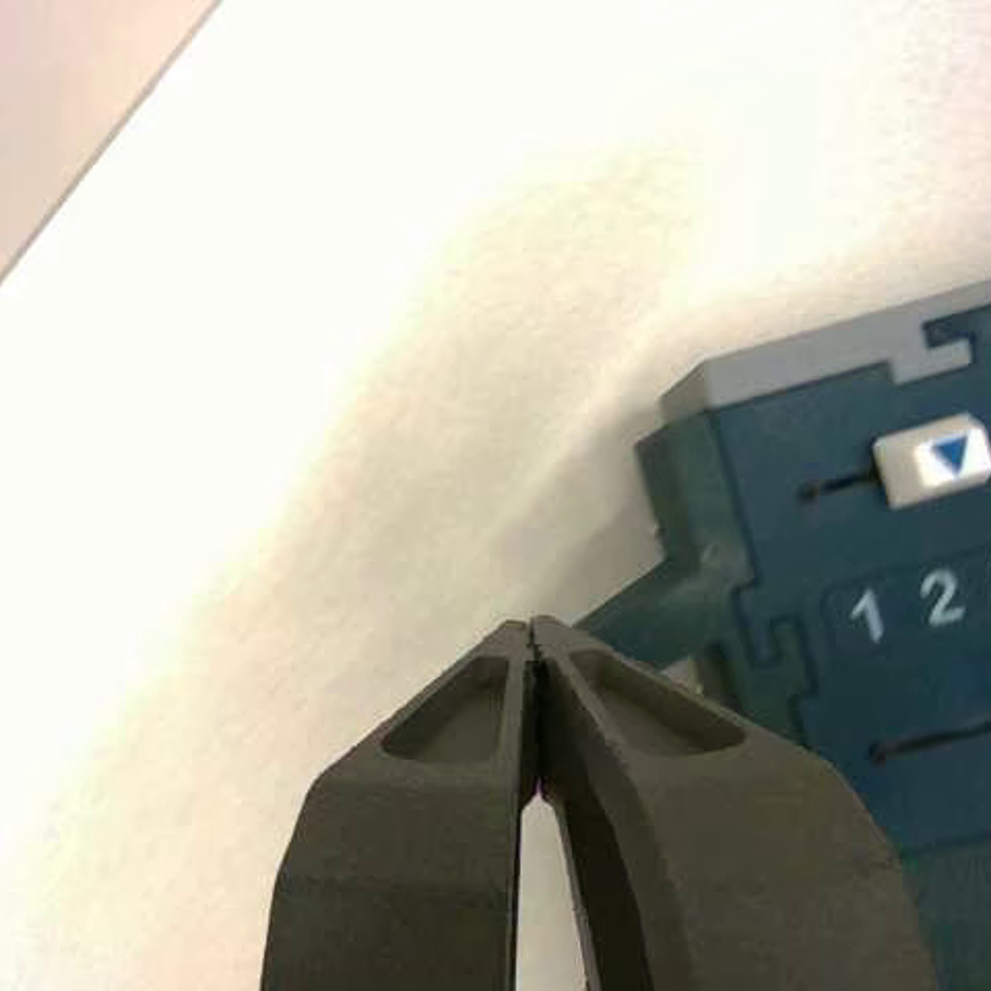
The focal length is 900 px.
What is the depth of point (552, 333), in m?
0.284
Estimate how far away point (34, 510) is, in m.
0.303
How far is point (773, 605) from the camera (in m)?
0.196
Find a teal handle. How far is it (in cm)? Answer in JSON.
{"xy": [659, 599], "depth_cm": 20.1}
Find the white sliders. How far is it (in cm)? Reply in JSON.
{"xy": [938, 461], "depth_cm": 18.9}
